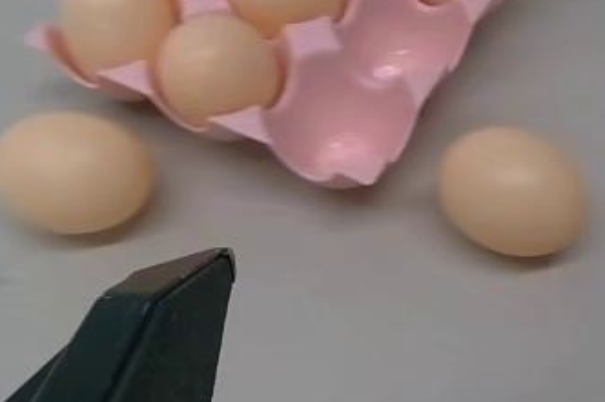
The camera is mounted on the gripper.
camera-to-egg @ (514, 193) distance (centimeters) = 20
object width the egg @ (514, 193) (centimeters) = 4
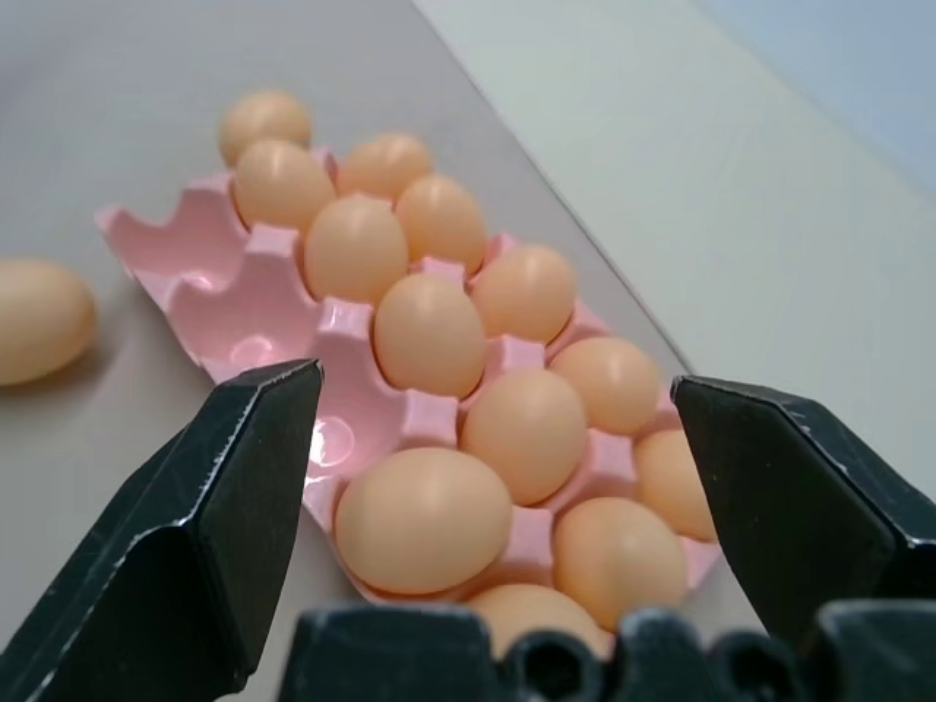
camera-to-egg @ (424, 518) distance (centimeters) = 15
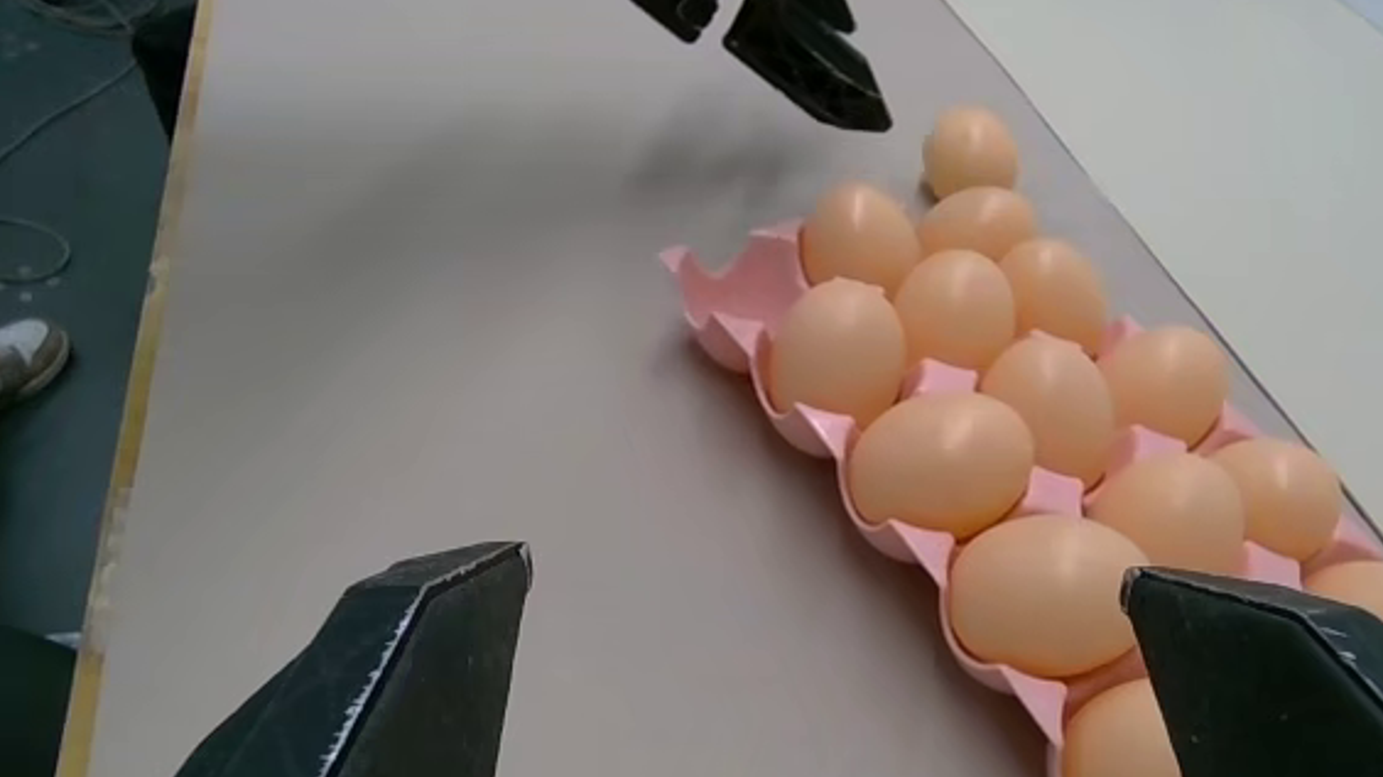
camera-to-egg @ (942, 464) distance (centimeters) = 26
